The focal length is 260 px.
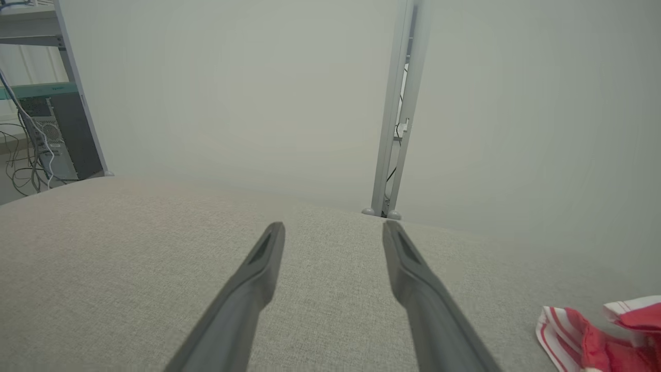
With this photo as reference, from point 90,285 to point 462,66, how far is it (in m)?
0.751

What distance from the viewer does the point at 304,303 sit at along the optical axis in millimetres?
253

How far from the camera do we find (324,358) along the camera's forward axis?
0.203 meters

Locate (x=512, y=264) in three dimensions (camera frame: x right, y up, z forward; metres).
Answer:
(0.240, -0.076, 0.331)

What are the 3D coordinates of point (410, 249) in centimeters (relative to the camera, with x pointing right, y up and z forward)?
(2.8, -1.5, 9.1)

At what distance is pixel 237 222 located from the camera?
0.401 meters

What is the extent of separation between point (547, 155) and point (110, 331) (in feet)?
2.703

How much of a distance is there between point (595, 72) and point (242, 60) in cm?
80.9

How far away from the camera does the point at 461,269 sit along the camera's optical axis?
1.028ft

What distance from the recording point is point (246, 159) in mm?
771

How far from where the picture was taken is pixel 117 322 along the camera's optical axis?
230 millimetres

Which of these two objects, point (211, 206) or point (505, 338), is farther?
point (211, 206)

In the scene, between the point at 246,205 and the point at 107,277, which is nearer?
the point at 107,277

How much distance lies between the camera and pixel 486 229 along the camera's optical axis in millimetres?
681

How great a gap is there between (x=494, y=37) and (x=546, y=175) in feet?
1.110

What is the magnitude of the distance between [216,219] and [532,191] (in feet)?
2.350

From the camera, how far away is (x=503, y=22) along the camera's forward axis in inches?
20.16

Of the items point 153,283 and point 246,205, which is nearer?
point 153,283

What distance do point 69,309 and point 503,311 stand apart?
434mm

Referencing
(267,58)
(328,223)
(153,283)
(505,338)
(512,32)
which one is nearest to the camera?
(505,338)

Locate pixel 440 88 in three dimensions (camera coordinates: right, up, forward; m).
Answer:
(0.258, 0.279, 0.592)

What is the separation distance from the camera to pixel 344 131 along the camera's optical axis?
0.674 m

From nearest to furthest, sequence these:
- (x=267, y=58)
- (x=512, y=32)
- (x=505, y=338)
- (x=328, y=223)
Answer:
(x=505, y=338) < (x=328, y=223) < (x=512, y=32) < (x=267, y=58)
